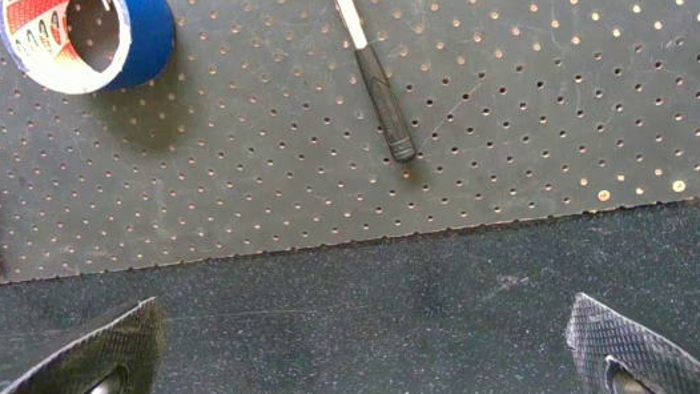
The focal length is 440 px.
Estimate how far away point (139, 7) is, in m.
0.282
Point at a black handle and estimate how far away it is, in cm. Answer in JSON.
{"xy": [399, 141], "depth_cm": 32.2}
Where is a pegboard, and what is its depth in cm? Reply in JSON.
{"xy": [583, 44], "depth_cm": 28.8}
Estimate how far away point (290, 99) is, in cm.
32.6
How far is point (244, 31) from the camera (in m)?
0.313
